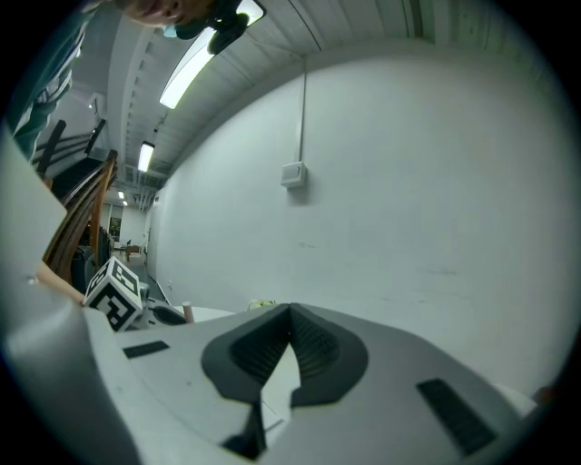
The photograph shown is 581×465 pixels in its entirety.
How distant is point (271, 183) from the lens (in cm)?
59.8

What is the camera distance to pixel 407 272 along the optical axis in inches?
12.21

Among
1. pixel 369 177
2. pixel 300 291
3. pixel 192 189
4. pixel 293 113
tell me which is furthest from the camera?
pixel 192 189

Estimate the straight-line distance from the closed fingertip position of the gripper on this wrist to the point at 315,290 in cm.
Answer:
37.3

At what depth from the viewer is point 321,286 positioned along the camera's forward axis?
433 millimetres

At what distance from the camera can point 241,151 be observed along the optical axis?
0.77 meters

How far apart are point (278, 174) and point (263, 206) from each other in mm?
158

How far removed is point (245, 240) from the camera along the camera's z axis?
0.64 m

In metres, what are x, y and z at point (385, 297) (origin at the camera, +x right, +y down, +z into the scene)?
(0.269, 0.183, 0.331)

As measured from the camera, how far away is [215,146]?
1.02m

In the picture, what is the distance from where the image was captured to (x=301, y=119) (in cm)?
54.9

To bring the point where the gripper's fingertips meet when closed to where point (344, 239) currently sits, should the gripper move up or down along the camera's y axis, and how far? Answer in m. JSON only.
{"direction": "up", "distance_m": 0.037}

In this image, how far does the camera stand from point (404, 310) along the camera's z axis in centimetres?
29.5

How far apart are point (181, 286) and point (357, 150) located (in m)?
1.70

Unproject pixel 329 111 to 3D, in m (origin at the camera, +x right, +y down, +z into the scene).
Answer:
(0.170, -0.554, 0.483)

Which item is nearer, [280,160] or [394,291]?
[394,291]

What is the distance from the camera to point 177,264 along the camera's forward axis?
118.2 cm

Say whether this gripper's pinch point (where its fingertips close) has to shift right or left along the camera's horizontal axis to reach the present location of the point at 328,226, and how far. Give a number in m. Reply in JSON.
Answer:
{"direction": "right", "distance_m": 0.127}

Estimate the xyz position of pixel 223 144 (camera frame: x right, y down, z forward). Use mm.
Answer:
(-558, -730, 935)

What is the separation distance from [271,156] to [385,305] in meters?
0.76

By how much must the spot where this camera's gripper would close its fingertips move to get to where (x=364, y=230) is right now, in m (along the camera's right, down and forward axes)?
(0.226, -0.065, 0.281)

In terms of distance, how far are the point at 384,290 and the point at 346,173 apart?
0.39 meters

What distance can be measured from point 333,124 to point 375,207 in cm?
39.4

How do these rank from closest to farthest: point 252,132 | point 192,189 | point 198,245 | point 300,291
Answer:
point 300,291, point 252,132, point 198,245, point 192,189

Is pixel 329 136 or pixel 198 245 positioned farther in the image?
pixel 198 245

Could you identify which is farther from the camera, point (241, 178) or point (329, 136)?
point (241, 178)

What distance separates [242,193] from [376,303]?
29.65 inches
